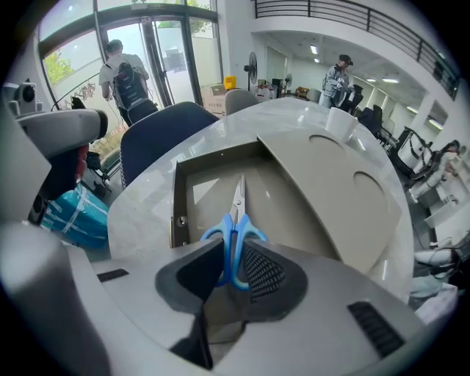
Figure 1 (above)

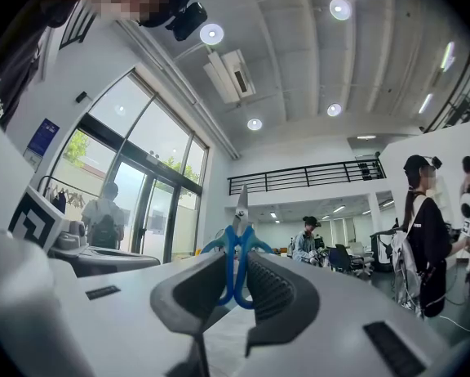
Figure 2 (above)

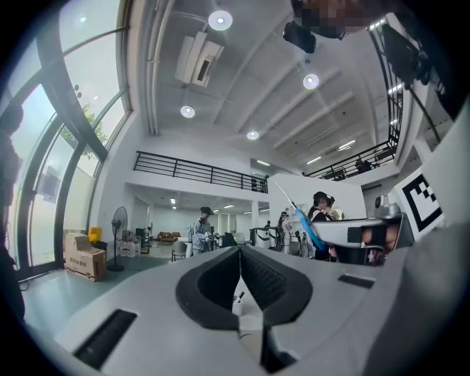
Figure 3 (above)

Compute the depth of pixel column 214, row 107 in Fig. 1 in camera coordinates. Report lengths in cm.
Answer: 221.0 centimeters.
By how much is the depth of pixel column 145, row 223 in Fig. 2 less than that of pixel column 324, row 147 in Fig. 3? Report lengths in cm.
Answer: 380.7 centimeters.
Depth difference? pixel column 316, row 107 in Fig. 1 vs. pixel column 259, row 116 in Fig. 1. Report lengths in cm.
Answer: 14.2 centimeters.
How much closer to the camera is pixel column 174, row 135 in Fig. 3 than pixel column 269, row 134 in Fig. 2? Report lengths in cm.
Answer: 98.8 centimeters.
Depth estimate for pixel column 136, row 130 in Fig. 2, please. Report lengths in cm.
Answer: 215.6 centimeters.
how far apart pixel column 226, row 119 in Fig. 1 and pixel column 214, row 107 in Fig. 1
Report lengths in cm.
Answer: 244.9 centimeters.
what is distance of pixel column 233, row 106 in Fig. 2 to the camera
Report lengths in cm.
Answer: 437.7 centimeters.
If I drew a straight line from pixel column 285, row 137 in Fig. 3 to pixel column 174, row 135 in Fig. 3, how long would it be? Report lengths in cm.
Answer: 576.6 centimeters.
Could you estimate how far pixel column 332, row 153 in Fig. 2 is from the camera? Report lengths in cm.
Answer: 382.2 centimeters.
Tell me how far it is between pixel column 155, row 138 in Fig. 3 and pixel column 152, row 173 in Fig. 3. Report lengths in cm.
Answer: 175.3 centimeters.
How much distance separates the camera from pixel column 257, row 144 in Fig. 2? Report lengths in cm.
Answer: 540.6 centimeters.
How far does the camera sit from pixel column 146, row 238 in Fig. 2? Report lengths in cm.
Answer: 211.2 centimeters.
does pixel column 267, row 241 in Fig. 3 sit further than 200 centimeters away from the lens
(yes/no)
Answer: Yes.
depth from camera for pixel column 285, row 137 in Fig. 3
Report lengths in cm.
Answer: 566.8 centimeters.
